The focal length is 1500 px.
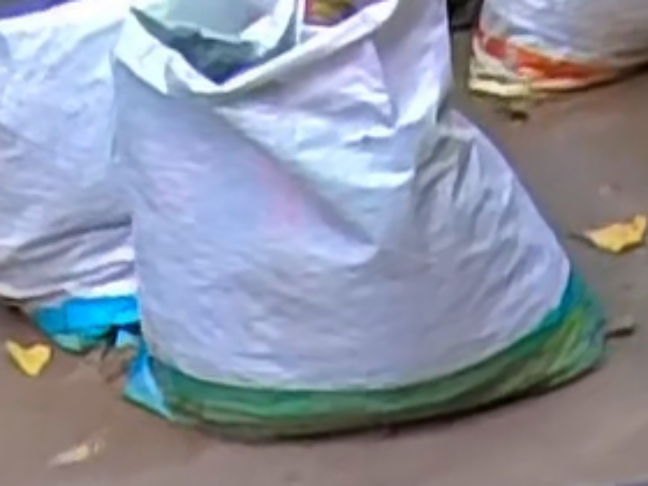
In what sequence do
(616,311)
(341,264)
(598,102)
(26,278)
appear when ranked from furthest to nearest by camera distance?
1. (598,102)
2. (26,278)
3. (616,311)
4. (341,264)

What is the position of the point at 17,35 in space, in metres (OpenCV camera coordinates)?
(-0.306, -0.207, 1.511)

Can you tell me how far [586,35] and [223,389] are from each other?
0.865 metres

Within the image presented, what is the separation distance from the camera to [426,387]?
54.32 inches

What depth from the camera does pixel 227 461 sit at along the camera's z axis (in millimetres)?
1420

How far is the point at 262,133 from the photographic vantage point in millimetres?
1233

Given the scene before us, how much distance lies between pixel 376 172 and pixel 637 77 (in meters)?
0.918

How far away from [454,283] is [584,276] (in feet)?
0.829

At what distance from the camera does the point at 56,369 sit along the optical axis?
5.350 ft

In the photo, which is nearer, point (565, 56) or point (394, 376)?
point (394, 376)

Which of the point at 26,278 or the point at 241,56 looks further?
the point at 26,278

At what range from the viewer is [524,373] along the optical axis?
1415 millimetres

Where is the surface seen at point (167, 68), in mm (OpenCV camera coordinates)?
(-129, -145, 1247)

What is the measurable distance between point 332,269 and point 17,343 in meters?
0.506

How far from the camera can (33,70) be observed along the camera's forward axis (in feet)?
5.003

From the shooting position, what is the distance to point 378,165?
1.238 metres

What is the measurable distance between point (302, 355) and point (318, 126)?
0.755 feet

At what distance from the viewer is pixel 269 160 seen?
125.5 cm

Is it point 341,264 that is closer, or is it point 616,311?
point 341,264

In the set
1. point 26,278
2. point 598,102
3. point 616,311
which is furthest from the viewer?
point 598,102

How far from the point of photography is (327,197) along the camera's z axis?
1.258 metres

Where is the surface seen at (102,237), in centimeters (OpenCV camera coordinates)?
(-23.6, -0.6, 161.6)

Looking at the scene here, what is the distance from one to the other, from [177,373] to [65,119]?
29.8 cm
